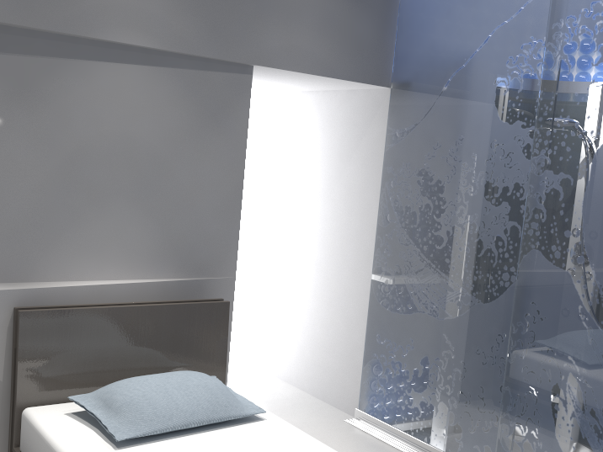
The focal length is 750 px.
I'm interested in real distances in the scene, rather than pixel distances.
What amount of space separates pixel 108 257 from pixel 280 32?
1449mm

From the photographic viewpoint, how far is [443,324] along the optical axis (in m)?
4.02

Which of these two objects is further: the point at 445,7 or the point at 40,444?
the point at 445,7

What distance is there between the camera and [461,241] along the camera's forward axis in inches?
155

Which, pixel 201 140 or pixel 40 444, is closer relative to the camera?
pixel 40 444

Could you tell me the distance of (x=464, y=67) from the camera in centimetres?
394

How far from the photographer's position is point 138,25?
3.36m

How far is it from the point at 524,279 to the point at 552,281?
0.15 meters

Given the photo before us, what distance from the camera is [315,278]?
4932mm

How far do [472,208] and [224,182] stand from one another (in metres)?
1.28

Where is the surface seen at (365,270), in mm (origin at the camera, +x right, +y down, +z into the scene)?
(383, 270, 4550)

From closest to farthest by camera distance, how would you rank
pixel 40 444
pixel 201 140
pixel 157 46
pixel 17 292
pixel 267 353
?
pixel 40 444 < pixel 17 292 < pixel 157 46 < pixel 201 140 < pixel 267 353

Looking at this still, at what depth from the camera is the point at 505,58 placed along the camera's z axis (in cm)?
373

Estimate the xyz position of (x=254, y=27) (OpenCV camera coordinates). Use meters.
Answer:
(-0.24, -1.00, 3.76)

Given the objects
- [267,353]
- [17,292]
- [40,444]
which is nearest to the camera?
[40,444]

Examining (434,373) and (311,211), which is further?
(311,211)

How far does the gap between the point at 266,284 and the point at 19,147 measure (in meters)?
2.54

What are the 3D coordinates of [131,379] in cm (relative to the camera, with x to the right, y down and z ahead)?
(-70, 64, 305)

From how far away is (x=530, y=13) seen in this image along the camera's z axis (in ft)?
11.9

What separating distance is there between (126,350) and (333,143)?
2.08 meters

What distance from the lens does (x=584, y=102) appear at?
3365 mm

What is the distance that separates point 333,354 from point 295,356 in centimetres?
41

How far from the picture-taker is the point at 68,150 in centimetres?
329
